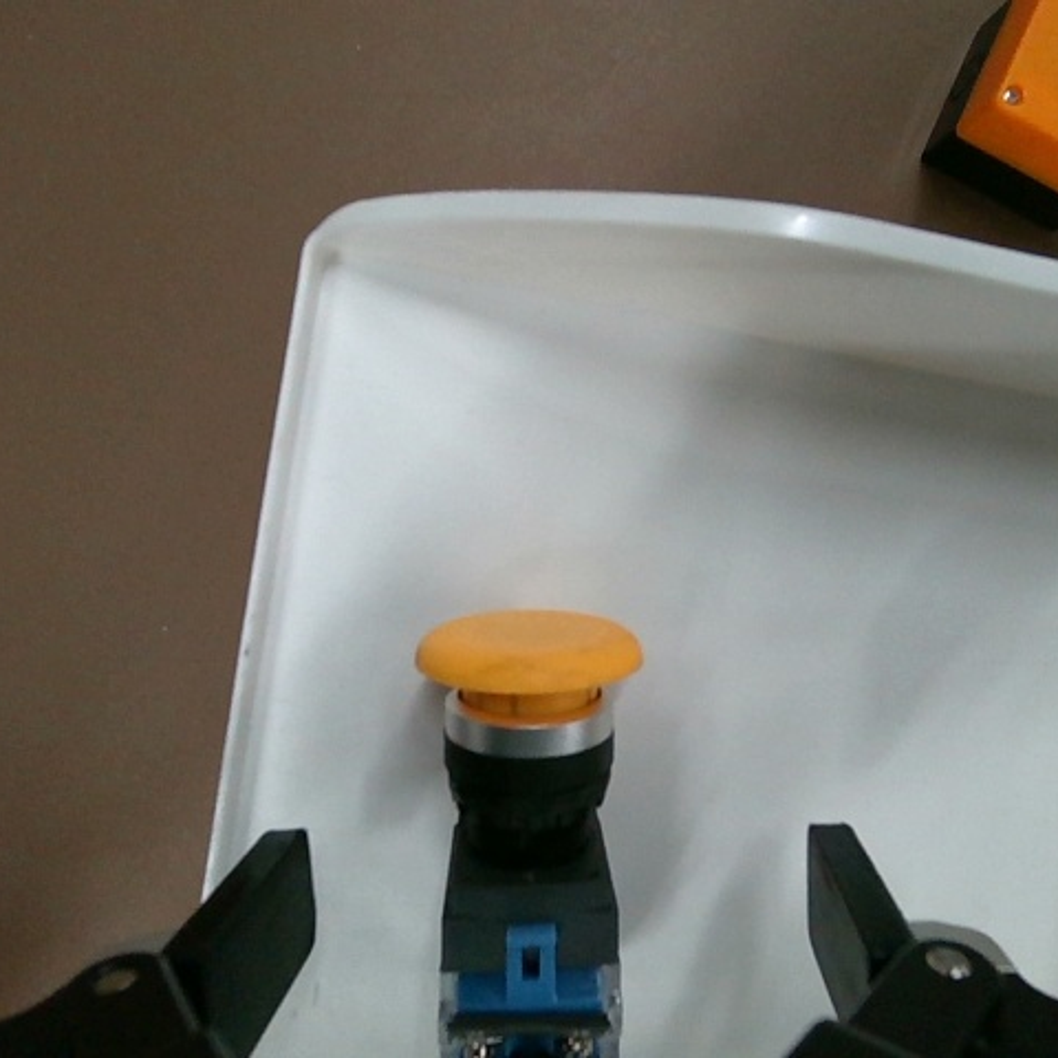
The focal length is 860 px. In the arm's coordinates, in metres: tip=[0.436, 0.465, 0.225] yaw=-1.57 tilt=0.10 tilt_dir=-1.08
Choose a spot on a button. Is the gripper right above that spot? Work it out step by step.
Button: at (530, 827)
Going straight down, the gripper lands at: (559, 842)
Offset right in the image: about -0.005 m
Offset up in the image: about 0.012 m
Image right, in the arm's axes = (cos(yaw), sin(yaw)) = (cos(-1.57), sin(-1.57)) = (0.001, -1.000)
Image up, in the arm's axes = (-sin(yaw), cos(yaw)) = (1.000, 0.001)
Move = offset right * image right + offset up * image up = -0.005 * (0.001, -1.000) + 0.012 * (1.000, 0.001) = (0.012, 0.005) m
Goal = tip + move = (0.436, 0.465) + (0.012, 0.005) = (0.448, 0.470) m
Distance to move = sqrt(0.012^2 + 0.005^2) = 0.013 m
Lined up (within 0.02 m)? 0.013 < 0.02, so yes
